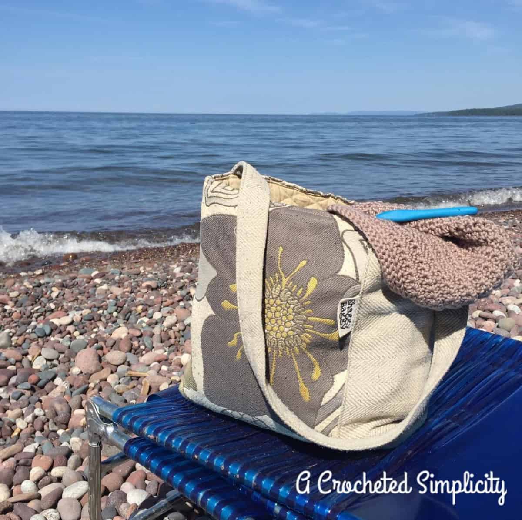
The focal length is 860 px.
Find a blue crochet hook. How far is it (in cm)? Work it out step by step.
Position in the image: (427, 214)
Edge pixels: (376, 217), (478, 211)
Apparent span = sqrt((478 - 376)^2 + (217 - 211)^2) = 102 px
Actual span: about 12.9 cm
Depth = focal length * actual span / apparent span = 860 * 12.9 / 102 = 108.8 cm
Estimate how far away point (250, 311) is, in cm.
107.0
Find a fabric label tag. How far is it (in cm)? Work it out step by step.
Position in the image: (346, 315)
Edge pixels: (341, 337), (350, 297)
Apparent span = sqrt((350 - 341)^2 + (337 - 297)^2) = 41 px
Actual span: about 5.0 cm
Depth = focal length * actual span / apparent span = 860 * 5.0 / 41 = 104.9 cm
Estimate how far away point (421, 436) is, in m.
1.17
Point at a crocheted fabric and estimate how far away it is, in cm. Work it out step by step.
Position in the image: (434, 253)
Edge pixels: (328, 208), (506, 274)
Apparent span = sqrt((506 - 328)^2 + (274 - 208)^2) = 190 px
Actual span: about 23.2 cm
Depth = focal length * actual span / apparent span = 860 * 23.2 / 190 = 105.0 cm
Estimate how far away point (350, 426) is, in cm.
109.1
